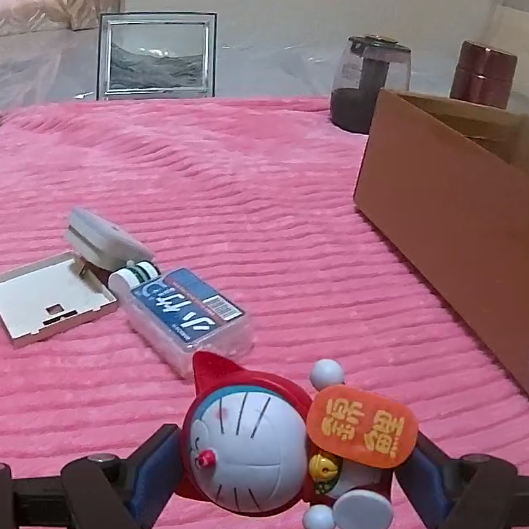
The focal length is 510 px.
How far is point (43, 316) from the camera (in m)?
0.343
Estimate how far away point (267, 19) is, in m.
1.315
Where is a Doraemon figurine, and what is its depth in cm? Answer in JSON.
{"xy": [252, 458], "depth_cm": 12.9}
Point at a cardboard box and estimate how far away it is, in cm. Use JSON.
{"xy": [524, 231], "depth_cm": 31.1}
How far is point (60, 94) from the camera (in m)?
0.789
